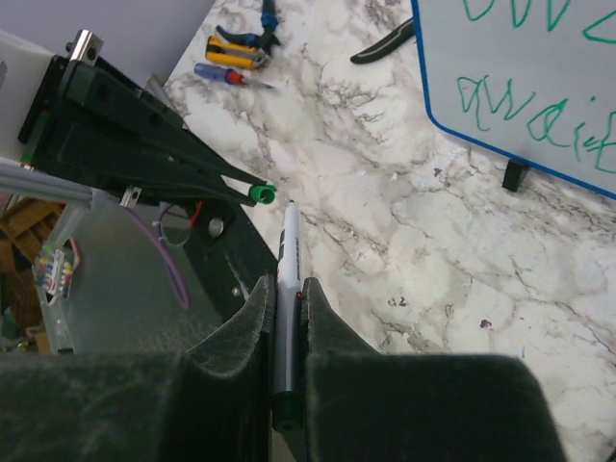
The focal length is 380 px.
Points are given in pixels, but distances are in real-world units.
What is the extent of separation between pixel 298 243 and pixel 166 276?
496 mm

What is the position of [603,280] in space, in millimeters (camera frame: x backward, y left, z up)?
(-292, -229, -37)

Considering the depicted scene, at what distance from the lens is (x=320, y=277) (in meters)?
0.44

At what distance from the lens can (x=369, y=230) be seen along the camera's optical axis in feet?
1.36

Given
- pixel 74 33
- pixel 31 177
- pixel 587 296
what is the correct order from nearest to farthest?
pixel 587 296, pixel 74 33, pixel 31 177

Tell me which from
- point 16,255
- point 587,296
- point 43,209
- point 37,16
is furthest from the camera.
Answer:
point 16,255

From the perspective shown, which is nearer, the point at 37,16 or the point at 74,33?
the point at 37,16

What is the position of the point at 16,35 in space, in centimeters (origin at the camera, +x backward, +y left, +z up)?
(-56.5, 44.5, 30.0)

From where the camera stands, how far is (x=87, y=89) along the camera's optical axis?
18.8cm

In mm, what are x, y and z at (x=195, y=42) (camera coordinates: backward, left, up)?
(-655, 201, 334)

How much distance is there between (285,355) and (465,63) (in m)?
0.27

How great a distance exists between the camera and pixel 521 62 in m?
0.24

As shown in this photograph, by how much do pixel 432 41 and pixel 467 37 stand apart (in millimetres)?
31

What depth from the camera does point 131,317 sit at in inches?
25.79

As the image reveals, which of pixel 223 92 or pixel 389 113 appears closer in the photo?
pixel 389 113

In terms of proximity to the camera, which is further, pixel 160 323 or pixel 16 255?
pixel 16 255

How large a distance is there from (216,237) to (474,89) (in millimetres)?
391

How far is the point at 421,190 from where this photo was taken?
0.39 meters

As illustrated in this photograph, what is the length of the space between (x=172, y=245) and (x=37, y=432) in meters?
0.61

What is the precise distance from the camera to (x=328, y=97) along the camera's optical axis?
0.47m

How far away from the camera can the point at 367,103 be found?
0.44 m

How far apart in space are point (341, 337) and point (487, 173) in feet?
1.04

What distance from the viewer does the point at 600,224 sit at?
297 millimetres
